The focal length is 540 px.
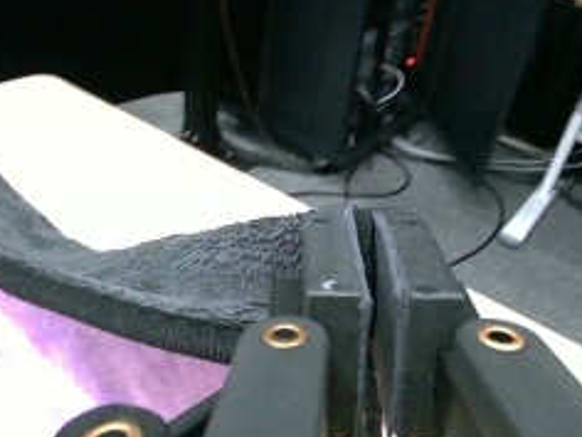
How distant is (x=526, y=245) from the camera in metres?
1.70

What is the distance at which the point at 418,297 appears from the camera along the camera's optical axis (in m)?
0.07

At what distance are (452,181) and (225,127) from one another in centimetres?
85.7

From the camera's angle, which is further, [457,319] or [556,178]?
[556,178]

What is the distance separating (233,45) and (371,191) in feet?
2.21

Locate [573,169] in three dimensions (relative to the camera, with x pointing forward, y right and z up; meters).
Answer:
(2.099, 1.130, 0.198)

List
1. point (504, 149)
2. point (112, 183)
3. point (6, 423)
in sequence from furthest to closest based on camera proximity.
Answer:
point (504, 149) > point (112, 183) > point (6, 423)

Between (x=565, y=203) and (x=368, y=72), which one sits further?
(x=565, y=203)

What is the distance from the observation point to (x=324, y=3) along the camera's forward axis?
5.002ft

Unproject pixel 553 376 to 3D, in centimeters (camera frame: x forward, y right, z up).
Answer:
(6.0, 3.0, -1.8)

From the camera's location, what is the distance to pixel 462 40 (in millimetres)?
1789

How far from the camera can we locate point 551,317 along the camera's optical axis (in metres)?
1.45

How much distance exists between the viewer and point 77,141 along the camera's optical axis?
0.55m

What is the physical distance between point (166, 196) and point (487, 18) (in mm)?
1475

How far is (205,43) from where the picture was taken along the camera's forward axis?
1.48 m

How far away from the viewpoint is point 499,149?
81.32 inches

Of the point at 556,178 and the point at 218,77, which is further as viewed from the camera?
the point at 556,178

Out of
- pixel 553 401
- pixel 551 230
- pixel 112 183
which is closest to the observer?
pixel 553 401

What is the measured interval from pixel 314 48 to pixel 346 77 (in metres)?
0.13

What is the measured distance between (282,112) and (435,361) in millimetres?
1785

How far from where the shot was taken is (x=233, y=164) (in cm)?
189.6

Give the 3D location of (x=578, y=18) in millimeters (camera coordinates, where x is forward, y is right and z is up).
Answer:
(1728, 954, 663)

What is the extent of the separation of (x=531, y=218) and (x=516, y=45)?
0.58 meters
